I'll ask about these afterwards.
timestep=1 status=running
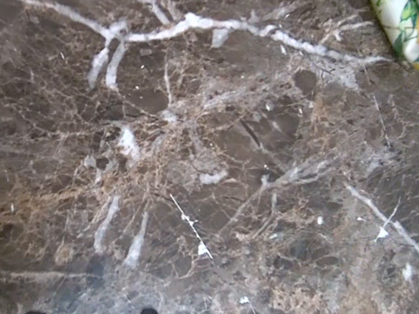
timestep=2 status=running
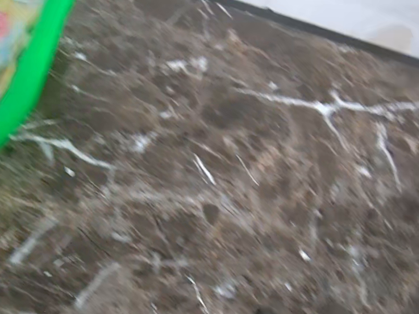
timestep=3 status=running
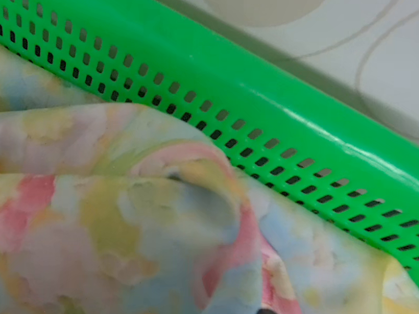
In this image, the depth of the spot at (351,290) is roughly 16.9 centimeters.
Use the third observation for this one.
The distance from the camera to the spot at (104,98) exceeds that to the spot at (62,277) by 6.2 centimeters.
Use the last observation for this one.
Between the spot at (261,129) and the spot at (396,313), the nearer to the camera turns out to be the spot at (261,129).
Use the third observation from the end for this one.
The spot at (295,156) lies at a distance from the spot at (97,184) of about 11.3 centimeters.
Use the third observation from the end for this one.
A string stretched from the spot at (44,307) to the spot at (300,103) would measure 16.5 centimeters.
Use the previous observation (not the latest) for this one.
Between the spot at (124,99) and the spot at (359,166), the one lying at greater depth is the spot at (359,166).
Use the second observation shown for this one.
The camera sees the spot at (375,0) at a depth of 48.6 centimeters.
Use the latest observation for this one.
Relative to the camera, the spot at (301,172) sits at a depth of 16.6 centimeters.
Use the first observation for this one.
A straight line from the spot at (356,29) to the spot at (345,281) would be 13.8 centimeters long.
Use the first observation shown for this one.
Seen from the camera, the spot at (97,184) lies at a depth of 14.7 centimeters.
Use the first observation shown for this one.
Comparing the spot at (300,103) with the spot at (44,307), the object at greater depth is the spot at (300,103).
